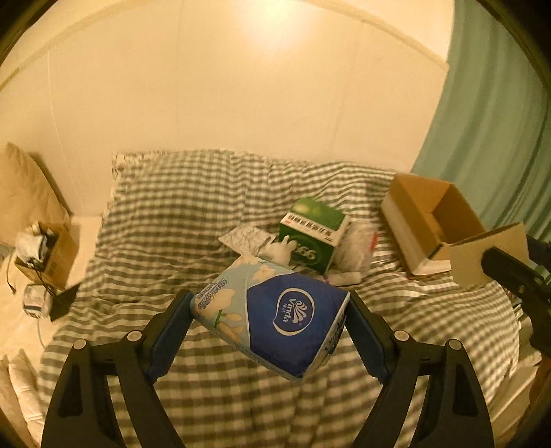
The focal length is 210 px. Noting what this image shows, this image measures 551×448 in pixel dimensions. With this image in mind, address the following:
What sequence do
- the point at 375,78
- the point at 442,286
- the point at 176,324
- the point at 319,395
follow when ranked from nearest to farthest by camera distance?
the point at 176,324 < the point at 319,395 < the point at 442,286 < the point at 375,78

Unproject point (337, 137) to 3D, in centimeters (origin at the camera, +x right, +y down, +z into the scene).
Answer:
(17.2, -25.5, 48.7)

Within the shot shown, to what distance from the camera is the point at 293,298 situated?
0.099 meters

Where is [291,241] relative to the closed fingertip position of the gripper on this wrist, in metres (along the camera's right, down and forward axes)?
(0.030, -0.029, 0.174)

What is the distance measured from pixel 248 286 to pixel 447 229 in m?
0.516

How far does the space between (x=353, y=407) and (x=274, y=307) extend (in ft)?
0.562

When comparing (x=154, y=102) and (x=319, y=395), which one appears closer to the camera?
(x=319, y=395)

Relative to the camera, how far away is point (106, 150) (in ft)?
1.161

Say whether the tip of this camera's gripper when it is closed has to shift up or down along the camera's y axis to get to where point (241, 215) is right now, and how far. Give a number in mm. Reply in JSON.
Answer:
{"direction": "up", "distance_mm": 72}

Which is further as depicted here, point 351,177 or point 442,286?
point 351,177

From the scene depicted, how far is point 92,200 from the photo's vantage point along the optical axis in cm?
42.5

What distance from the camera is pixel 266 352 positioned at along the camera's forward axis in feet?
0.270

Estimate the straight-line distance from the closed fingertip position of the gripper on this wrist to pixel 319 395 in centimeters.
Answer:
13.9

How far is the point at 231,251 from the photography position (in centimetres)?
32.1

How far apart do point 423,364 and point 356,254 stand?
0.268 meters

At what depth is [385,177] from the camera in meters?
0.481

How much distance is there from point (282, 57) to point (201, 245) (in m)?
0.400

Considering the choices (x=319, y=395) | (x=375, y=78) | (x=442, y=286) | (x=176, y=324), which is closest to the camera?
(x=176, y=324)

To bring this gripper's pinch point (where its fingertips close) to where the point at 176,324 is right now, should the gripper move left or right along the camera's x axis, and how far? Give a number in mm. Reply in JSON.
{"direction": "left", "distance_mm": 43}

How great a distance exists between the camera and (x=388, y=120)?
18.37 inches

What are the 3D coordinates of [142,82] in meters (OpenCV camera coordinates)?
(-0.254, -0.307, 0.282)

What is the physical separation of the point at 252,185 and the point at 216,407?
36.5cm

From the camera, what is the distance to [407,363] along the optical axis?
0.055 metres

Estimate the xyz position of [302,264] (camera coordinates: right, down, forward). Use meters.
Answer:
(0.049, 0.041, 0.321)

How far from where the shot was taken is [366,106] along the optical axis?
43.1 cm

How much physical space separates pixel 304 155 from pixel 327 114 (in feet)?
0.400

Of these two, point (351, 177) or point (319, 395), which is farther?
point (351, 177)
